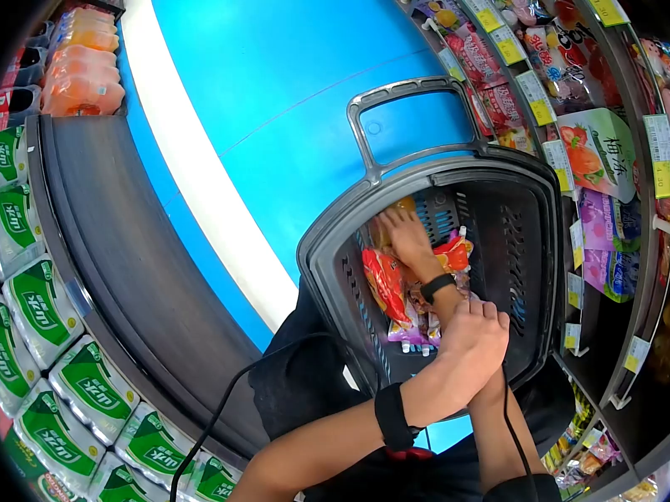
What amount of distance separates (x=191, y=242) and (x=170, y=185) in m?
0.198

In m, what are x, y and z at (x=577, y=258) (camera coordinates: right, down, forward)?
(0.410, 0.008, 0.290)

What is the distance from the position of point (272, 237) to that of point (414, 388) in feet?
1.905

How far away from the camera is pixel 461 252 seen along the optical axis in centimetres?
53.1

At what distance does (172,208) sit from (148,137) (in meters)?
0.269

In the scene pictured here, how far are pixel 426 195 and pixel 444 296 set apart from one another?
0.274 m

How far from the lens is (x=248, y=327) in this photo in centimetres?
77.3

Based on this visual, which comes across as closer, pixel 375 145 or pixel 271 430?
pixel 271 430

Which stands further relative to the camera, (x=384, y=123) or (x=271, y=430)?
(x=384, y=123)

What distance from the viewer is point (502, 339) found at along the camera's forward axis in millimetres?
217

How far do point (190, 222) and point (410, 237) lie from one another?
0.636 m

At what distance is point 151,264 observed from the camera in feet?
1.842

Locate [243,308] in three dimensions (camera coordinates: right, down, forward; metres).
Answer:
(-0.290, 0.180, 0.766)

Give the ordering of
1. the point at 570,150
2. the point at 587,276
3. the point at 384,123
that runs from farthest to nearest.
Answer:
the point at 384,123 → the point at 587,276 → the point at 570,150

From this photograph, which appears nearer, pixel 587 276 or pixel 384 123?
pixel 587 276

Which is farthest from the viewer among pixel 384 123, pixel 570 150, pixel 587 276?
pixel 384 123

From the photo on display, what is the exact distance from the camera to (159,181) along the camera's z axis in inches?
26.07

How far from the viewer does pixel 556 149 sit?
254 millimetres

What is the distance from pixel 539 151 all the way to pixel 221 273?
0.844 meters

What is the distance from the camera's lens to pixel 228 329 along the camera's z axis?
2.451 ft

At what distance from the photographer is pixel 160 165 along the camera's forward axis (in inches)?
25.69

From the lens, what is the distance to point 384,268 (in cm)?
46.9

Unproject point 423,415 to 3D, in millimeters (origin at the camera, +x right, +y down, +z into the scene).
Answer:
(75, 143, 180)
